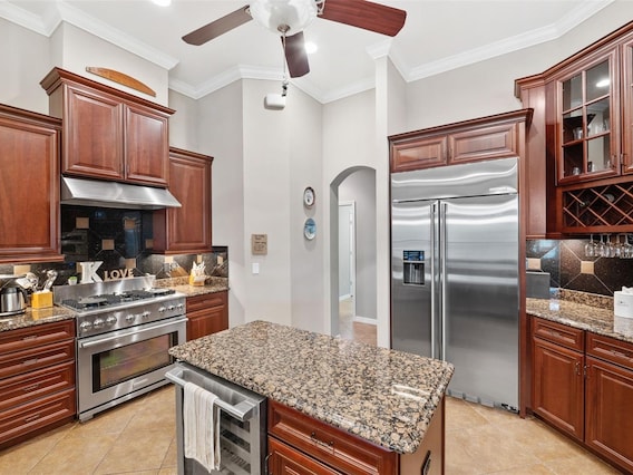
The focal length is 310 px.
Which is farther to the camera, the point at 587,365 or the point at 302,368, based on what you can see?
the point at 587,365

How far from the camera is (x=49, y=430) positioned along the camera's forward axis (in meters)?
2.41

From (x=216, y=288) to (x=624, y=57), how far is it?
405 centimetres

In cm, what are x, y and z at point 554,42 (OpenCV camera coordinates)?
(223, -182, 295)

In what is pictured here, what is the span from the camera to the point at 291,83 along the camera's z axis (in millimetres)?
3811

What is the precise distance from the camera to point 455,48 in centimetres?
323

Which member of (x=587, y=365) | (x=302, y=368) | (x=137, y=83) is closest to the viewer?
(x=302, y=368)

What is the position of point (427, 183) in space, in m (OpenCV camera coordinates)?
(1.07, -0.52, 3.03)

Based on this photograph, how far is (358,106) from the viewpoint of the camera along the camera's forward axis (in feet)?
13.4

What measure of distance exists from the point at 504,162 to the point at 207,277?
3.42m

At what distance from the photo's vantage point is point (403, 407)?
111 centimetres

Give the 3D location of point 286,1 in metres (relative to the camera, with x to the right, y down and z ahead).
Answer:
(-0.13, -1.05, 1.38)

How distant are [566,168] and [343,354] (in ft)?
8.15

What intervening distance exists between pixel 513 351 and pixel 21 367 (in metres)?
3.85

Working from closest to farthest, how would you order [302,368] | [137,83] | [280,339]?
[302,368] → [280,339] → [137,83]

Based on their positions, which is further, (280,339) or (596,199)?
(596,199)

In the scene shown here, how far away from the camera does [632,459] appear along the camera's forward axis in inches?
75.3

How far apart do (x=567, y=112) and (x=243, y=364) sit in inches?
123

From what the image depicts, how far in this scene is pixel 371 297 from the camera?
5730mm

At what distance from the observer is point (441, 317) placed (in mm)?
2959

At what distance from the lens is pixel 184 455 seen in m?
1.62

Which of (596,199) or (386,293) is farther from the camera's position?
(386,293)

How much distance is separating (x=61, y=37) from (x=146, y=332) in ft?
8.90
